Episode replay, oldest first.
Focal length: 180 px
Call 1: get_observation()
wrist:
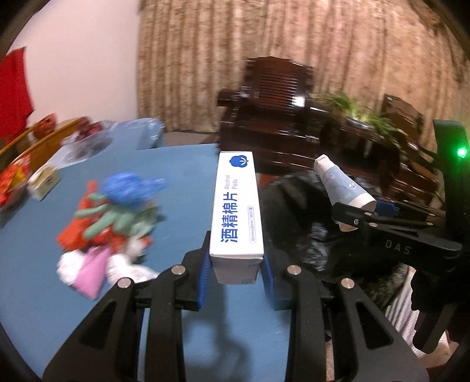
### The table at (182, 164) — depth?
0.474 metres

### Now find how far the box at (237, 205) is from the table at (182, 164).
0.399 metres

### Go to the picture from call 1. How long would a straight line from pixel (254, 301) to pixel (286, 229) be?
0.220 metres

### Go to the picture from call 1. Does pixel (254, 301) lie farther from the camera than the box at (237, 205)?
Yes

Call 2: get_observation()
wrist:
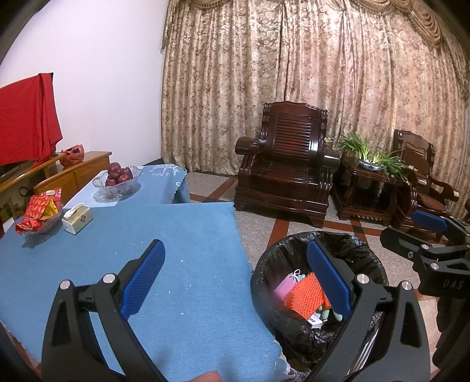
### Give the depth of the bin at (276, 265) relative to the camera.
0.427 metres

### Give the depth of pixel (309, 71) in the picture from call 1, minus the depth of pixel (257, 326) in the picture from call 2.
1.106 metres

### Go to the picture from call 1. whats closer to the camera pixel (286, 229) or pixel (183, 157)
Pixel (286, 229)

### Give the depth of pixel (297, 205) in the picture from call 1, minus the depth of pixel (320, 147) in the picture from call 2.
-1.254 metres

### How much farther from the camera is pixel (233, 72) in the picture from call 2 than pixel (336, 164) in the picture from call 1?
0.452 metres

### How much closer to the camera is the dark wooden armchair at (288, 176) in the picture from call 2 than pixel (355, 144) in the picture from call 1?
0.335 metres

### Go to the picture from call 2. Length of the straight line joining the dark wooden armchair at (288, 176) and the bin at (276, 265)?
1.095 metres

